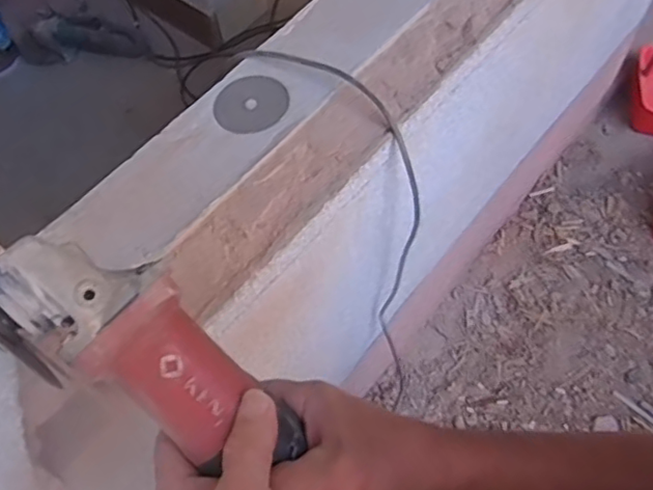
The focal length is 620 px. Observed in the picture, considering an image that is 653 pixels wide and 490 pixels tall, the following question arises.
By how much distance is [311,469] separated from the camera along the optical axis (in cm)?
34.5

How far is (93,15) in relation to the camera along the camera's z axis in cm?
225.7

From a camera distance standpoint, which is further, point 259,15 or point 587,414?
point 259,15

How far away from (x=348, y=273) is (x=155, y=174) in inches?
12.63

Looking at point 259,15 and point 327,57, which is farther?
point 259,15

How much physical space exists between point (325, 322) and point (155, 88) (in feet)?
4.89

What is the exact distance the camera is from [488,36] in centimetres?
80.1

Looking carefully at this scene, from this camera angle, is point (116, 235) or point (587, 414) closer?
point (116, 235)

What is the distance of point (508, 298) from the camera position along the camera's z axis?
1.67m

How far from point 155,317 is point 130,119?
1.90 metres

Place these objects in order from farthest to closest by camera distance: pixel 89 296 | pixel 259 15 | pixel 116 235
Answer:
1. pixel 259 15
2. pixel 116 235
3. pixel 89 296

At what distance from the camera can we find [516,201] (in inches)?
70.95

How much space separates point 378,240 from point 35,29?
72.44 inches

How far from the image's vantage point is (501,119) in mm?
1074

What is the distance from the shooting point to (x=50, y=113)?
2068 mm

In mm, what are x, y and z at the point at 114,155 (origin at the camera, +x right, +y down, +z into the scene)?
(-708, -299, 2063)

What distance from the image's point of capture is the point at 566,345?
1.60 meters

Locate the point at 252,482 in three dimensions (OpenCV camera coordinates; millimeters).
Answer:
(-40, 127, 330)

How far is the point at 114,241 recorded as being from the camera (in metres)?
0.66

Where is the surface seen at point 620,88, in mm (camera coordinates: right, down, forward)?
(905, -480, 1902)

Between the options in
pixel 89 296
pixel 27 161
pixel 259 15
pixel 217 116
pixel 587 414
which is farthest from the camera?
pixel 259 15

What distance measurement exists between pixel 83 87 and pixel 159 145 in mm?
1577

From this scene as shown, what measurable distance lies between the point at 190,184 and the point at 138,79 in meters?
1.60
